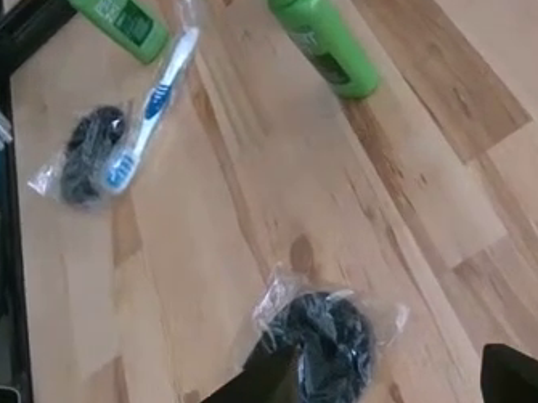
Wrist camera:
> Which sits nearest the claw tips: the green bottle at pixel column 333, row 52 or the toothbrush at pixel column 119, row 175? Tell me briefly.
Closer one's the green bottle.
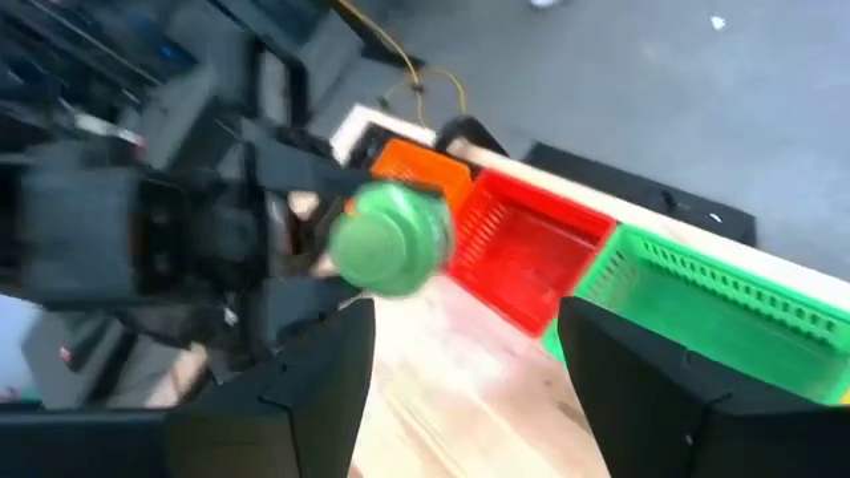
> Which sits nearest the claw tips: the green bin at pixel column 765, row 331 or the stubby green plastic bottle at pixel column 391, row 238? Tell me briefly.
Closer one's the stubby green plastic bottle.
